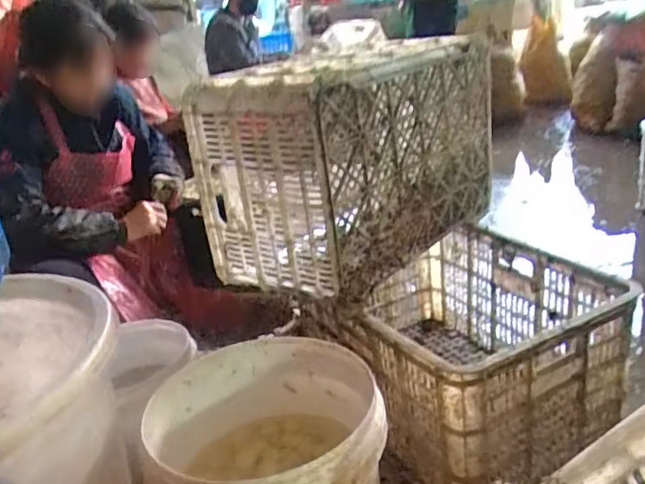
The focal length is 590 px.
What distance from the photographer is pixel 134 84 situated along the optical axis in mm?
2395

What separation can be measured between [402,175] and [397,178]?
1.7 centimetres

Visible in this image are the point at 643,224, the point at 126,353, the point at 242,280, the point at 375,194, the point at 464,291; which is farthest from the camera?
the point at 643,224

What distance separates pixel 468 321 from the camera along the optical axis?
1.480 m

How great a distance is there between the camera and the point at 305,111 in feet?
3.015

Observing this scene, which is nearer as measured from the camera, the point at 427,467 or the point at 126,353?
the point at 427,467

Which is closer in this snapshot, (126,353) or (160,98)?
(126,353)

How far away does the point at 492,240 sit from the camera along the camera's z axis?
1296mm

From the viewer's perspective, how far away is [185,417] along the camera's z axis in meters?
0.863

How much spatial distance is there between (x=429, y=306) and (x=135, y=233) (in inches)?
29.93

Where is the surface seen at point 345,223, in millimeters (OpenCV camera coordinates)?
(39, -31, 981)

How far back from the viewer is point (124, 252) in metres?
1.526

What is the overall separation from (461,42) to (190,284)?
3.037 ft

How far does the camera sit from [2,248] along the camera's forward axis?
35.91 inches

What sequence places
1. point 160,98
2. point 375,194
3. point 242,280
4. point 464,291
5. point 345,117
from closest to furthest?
point 345,117
point 375,194
point 242,280
point 464,291
point 160,98

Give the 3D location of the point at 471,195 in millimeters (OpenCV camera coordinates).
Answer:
(318, -100, 1265)

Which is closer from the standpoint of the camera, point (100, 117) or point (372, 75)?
point (372, 75)

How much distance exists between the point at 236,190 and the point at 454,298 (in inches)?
26.96

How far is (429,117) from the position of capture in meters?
1.129

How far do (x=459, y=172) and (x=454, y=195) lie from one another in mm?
51

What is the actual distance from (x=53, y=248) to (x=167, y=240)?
311 millimetres

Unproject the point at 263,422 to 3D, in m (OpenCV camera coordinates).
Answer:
(-0.091, 0.279, 0.912)

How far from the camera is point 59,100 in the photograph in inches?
57.71
